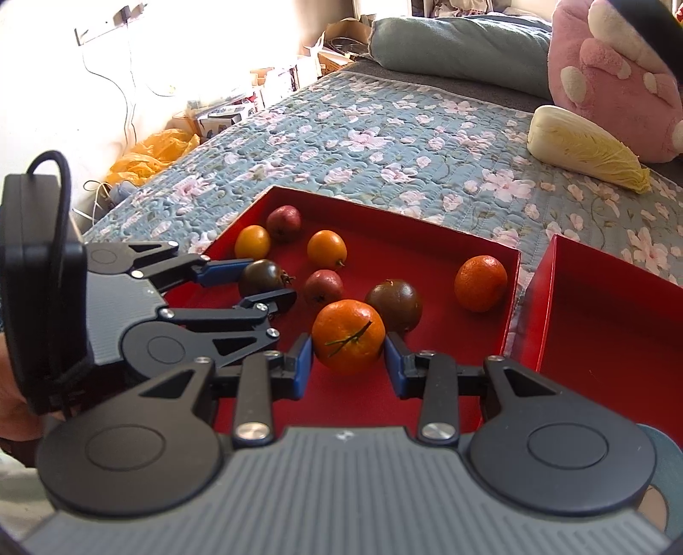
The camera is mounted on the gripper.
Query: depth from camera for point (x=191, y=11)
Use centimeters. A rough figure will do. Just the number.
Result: 97
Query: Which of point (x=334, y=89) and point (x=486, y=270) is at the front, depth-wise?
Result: point (x=486, y=270)
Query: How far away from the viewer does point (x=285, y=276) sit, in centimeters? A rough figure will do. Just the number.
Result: 24
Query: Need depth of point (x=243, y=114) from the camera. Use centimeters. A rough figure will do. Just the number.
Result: 104
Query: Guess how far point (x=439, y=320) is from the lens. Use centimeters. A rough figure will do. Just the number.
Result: 22
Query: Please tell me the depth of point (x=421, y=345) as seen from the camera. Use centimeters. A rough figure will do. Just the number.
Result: 21
